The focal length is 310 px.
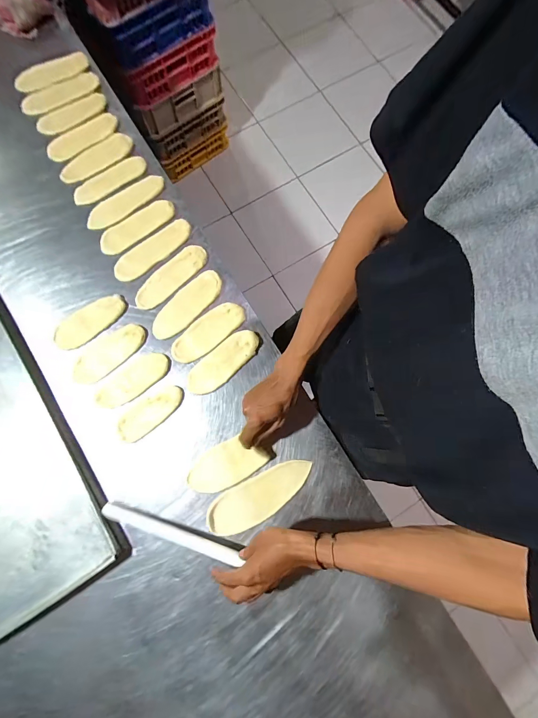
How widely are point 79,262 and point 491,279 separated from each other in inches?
28.27

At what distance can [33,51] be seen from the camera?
73.1 cm

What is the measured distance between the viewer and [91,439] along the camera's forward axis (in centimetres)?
59.4

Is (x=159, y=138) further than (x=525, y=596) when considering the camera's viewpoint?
Yes

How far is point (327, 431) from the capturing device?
593 mm

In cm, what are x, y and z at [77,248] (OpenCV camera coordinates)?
(-40.9, -23.6, 66.5)

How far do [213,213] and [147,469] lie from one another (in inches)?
52.34

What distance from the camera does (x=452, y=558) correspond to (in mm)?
345

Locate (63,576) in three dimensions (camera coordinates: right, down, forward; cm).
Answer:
(-35.8, 37.8, 54.3)

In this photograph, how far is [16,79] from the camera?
2.316 ft

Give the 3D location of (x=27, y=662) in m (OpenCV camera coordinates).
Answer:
(-0.417, 0.525, 0.539)

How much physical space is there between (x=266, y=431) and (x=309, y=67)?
74.87 inches

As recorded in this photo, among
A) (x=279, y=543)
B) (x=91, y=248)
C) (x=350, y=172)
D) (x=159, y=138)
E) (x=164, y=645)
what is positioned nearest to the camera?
(x=279, y=543)

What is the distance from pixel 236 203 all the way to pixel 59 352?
1314mm

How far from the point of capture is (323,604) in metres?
0.55

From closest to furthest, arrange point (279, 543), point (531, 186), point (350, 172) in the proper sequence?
point (531, 186), point (279, 543), point (350, 172)

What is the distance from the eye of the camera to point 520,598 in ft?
0.97

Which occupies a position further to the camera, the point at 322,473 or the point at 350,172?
the point at 350,172

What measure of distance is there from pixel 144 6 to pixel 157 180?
0.73 m

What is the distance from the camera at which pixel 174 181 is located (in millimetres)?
1527

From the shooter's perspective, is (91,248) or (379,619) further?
(91,248)

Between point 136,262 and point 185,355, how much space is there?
0.23 m

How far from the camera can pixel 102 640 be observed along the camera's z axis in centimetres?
53.3
